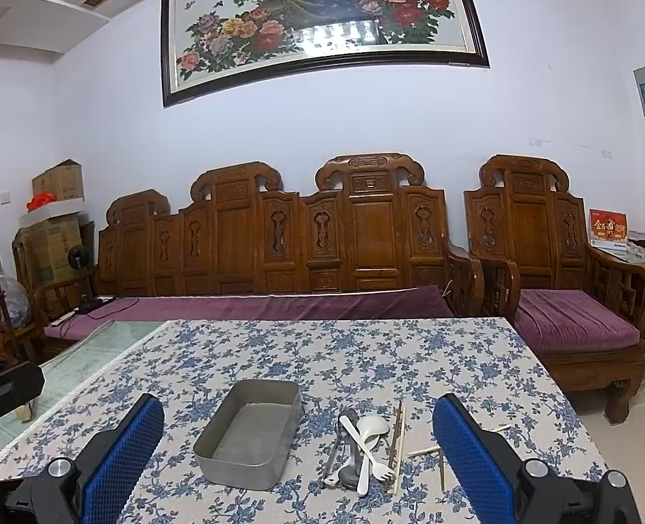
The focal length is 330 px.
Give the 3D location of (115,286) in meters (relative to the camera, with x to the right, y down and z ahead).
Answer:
(-1.315, 0.123, 1.825)

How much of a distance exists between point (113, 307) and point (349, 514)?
177.3cm

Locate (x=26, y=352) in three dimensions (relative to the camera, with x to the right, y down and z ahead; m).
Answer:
(-1.732, 0.462, 1.311)

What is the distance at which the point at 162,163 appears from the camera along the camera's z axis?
5.780ft

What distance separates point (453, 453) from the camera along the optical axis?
9.0 centimetres

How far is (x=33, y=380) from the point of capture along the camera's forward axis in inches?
4.24

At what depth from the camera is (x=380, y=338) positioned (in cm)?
80.8

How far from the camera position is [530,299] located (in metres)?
1.21

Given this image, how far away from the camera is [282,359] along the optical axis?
0.73 m

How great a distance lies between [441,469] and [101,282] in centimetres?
221.0

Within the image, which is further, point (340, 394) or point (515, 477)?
point (340, 394)

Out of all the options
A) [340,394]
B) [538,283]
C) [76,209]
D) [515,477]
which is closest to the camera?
[515,477]

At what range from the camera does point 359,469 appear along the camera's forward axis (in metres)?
0.39

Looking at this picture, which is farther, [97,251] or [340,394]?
[97,251]

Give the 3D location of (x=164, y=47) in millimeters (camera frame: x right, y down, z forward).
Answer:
(-930, -1389, 1585)

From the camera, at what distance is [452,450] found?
0.09 meters

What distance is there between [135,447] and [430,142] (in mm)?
1658

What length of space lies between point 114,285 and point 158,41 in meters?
1.64

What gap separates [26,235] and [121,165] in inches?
30.87

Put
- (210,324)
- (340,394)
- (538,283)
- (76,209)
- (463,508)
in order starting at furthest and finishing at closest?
(76,209)
(538,283)
(210,324)
(340,394)
(463,508)

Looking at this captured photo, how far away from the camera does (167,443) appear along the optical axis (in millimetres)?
452

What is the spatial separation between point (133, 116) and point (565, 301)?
2542mm

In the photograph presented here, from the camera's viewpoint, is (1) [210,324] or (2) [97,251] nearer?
(1) [210,324]
